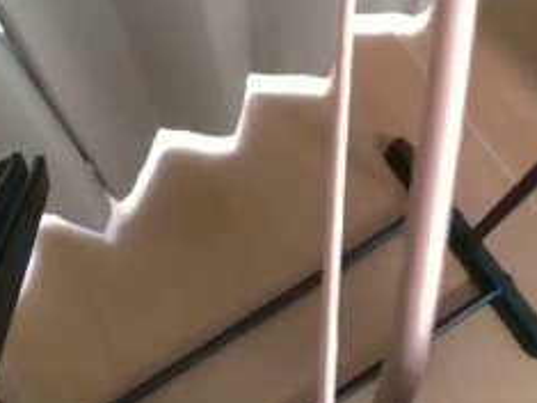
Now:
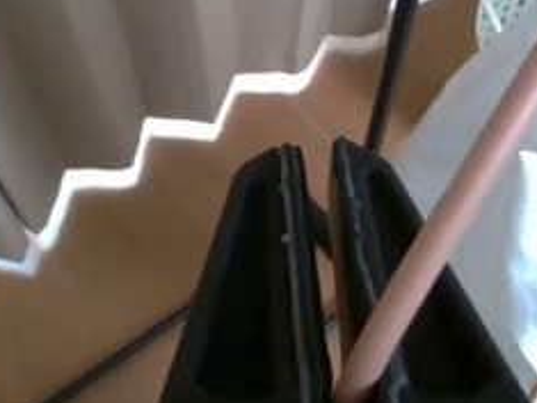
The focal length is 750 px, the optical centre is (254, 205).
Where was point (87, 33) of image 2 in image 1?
out of view
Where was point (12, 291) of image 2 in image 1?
[91, 260]
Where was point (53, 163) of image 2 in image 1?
[145, 124]
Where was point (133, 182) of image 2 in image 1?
[233, 147]
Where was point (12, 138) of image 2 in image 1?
[108, 107]
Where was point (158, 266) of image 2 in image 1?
[255, 241]
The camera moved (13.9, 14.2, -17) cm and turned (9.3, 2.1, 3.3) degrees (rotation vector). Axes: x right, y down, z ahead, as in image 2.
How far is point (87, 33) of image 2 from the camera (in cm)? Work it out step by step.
In image 1: out of view, so can't triangulate
Estimated depth ~ 105.5 cm
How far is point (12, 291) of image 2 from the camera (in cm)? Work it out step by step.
In image 1: (91, 260)
Lens distortion: small
With the camera's turn undone = (91, 260) rotated by (-9.3, -2.1, -3.3) degrees = (64, 397)
Disparity in y = 397 - 291 = 106 px
Pixels from centre = 397 - 205 = 192 px
Depth = (focal length * move down - pixels from centre * move ahead) / disparity = (750 * 14.2 - 192 * (-17)) / 106 = (10650 - (-3264)) / 106 = 13914 / 106 = 131.3 cm
